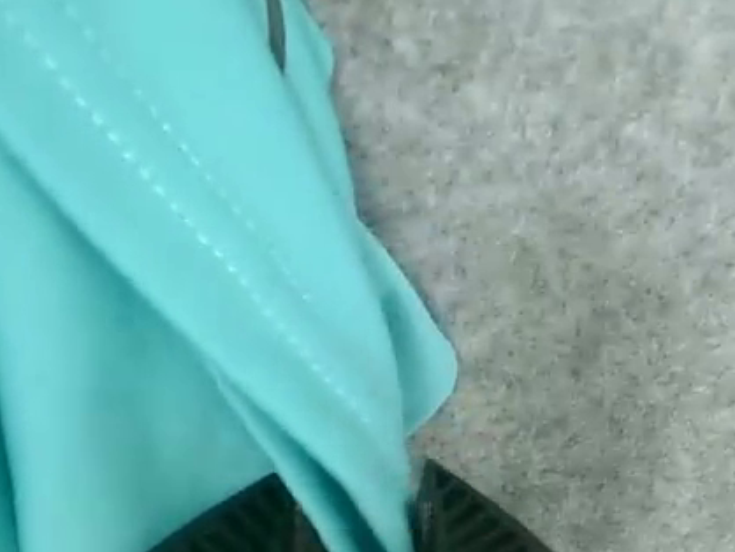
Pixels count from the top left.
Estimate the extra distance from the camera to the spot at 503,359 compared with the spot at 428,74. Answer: 2.2 cm
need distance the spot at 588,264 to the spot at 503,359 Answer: 2.7 cm
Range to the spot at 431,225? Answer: 15.4 cm
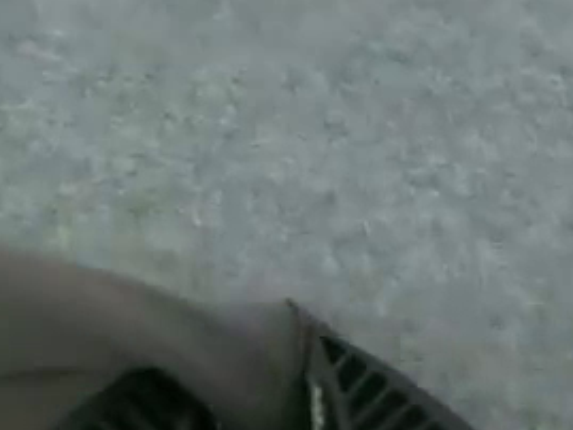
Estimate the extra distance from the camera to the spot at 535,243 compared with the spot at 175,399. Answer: 26.7 cm
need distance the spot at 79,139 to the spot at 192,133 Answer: 4.4 cm
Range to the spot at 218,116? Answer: 39.7 cm
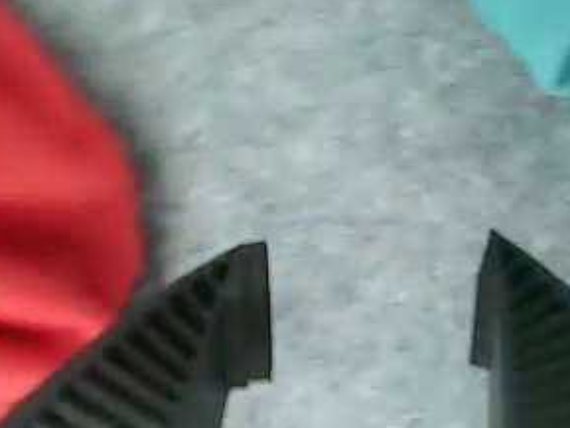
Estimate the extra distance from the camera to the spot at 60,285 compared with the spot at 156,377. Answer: 8.2 cm
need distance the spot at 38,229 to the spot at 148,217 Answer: 4.1 cm
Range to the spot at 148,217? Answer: 23.0 cm
